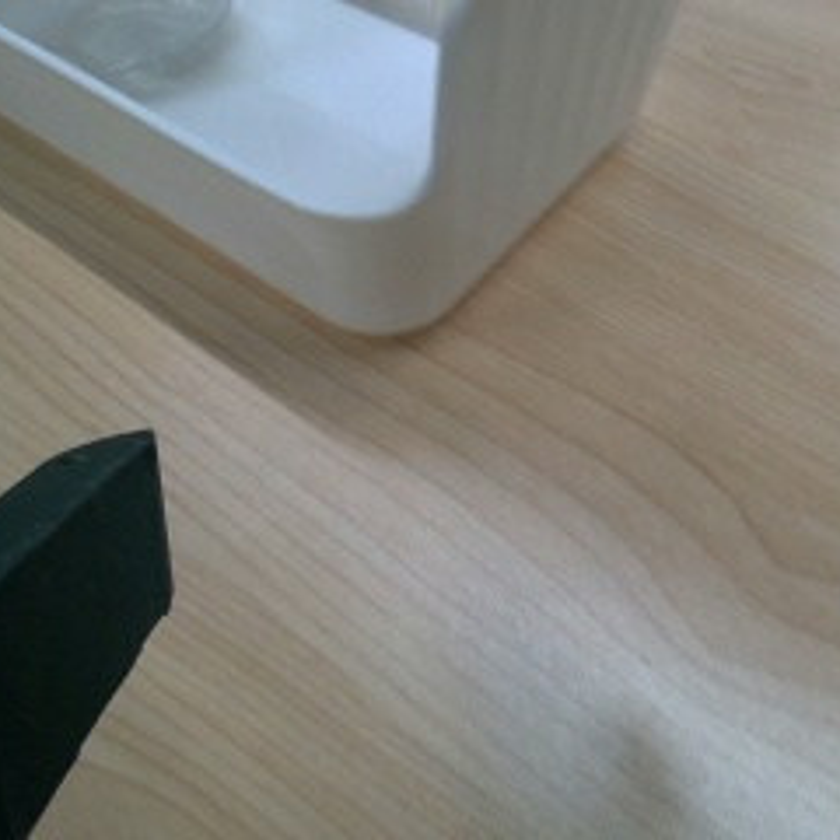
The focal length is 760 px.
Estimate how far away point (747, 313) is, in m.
0.198
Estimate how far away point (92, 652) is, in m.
0.075
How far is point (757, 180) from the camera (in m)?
0.225
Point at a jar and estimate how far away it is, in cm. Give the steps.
Position in the image: (138, 36)
Edge pixels: (75, 49), (208, 49)
Size in the image = 208 - 75 = 133 px
Real size ~ 3.9 cm
Distance = focal length * real size / size in the image = 760 * 3.9 / 133 = 22.3 cm
